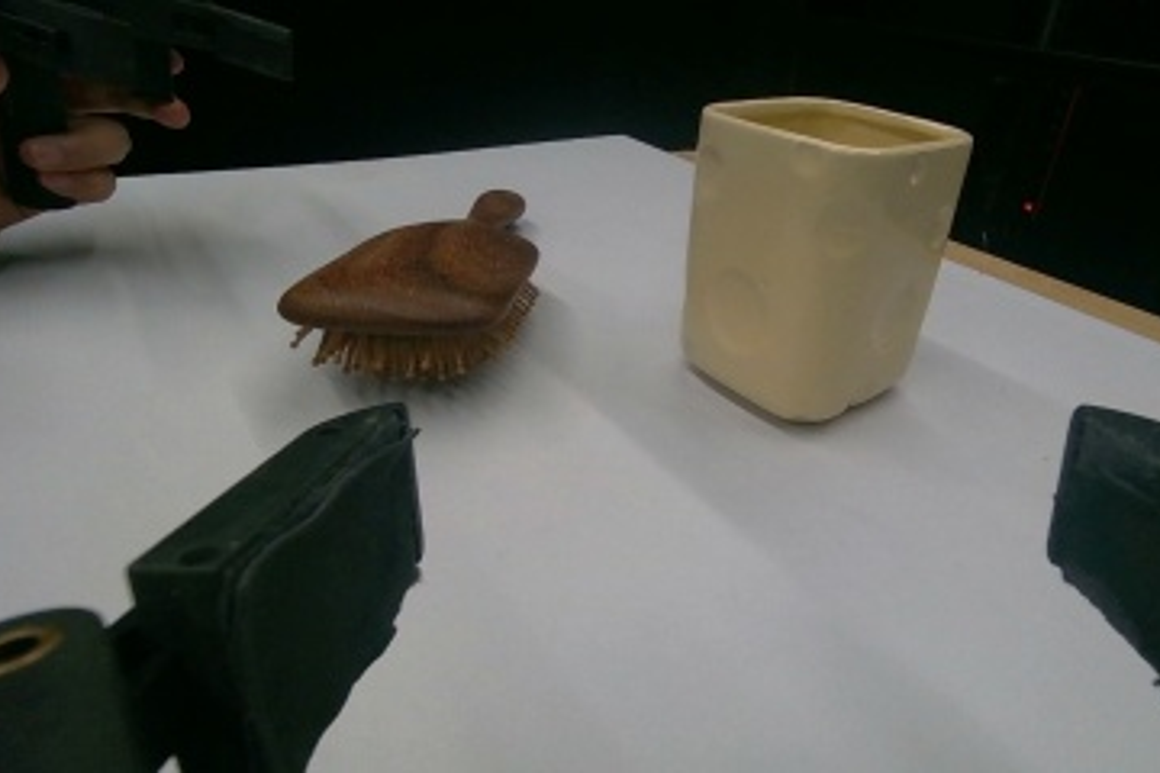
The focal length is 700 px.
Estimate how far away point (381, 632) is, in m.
0.08
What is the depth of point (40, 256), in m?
0.35
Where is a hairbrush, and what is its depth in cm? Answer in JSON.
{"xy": [423, 281], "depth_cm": 25.0}
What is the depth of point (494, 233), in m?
0.33
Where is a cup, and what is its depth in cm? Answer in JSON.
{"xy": [820, 249], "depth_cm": 23.2}
